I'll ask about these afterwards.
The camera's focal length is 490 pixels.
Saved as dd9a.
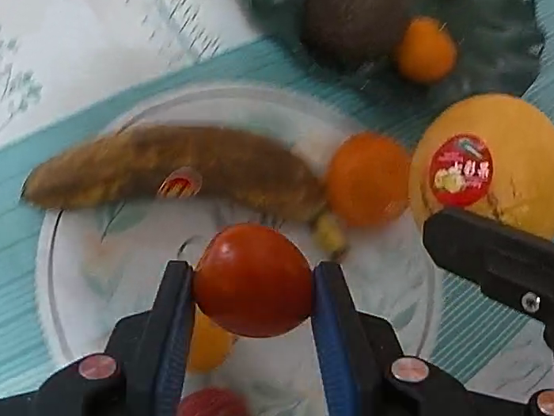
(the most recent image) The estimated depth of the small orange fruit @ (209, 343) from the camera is nineteen centimetres.
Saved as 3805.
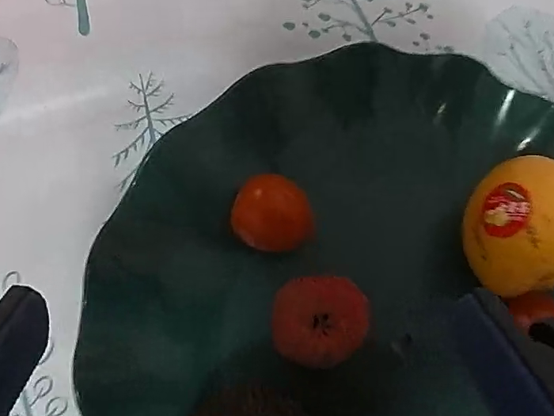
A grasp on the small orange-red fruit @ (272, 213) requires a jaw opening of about three centimetres.
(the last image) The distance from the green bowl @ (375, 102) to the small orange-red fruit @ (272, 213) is seven centimetres.
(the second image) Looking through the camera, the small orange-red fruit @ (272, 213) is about seventeen centimetres away.
